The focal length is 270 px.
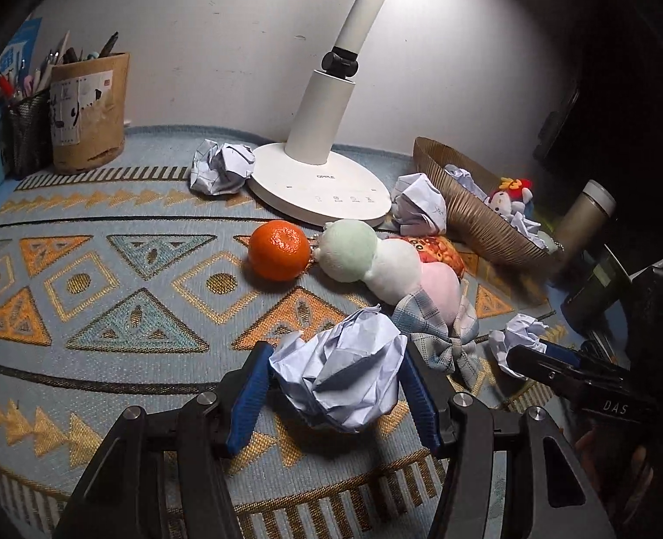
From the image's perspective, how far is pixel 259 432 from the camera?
4.08 inches

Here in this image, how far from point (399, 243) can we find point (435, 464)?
0.150 meters

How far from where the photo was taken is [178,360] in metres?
0.113

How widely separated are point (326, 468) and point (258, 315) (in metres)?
0.091

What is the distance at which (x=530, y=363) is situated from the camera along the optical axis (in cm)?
13.5

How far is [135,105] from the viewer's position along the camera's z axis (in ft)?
0.709

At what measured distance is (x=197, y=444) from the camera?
0.051 metres

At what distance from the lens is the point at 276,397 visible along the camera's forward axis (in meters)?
0.119

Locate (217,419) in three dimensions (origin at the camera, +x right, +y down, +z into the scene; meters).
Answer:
(-0.034, 0.044, 0.066)

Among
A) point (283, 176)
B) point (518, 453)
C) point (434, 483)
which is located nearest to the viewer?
point (518, 453)

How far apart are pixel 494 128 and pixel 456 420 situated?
0.522m

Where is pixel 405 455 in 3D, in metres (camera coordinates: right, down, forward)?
(0.040, 0.099, 0.114)

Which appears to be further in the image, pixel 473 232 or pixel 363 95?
pixel 363 95

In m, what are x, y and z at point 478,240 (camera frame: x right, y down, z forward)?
(0.158, -0.033, 0.258)

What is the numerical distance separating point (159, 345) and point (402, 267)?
0.517ft

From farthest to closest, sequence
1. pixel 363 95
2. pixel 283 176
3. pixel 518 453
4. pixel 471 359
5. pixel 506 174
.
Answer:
pixel 506 174, pixel 363 95, pixel 283 176, pixel 471 359, pixel 518 453

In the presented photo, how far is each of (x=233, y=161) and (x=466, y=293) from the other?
243 millimetres

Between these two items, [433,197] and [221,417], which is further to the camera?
[433,197]

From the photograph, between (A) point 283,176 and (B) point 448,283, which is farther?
(A) point 283,176

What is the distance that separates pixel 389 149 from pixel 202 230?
1.032 feet

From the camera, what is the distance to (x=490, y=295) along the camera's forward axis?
0.837 ft

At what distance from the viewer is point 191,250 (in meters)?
0.164

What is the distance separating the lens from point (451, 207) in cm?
26.0
